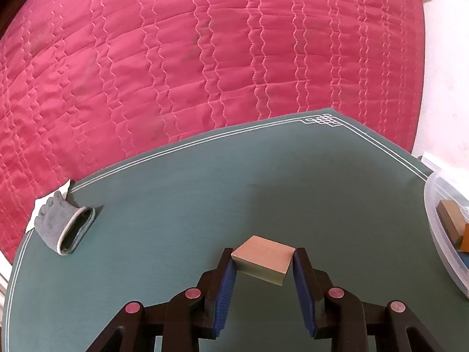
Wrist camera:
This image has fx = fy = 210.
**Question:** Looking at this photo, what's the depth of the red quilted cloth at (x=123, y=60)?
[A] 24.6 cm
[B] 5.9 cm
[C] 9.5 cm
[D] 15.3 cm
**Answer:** [A] 24.6 cm

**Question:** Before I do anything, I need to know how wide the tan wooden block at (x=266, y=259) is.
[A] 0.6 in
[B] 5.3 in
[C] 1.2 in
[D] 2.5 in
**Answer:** [C] 1.2 in

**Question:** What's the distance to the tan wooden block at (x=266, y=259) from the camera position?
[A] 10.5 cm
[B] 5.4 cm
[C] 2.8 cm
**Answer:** [A] 10.5 cm

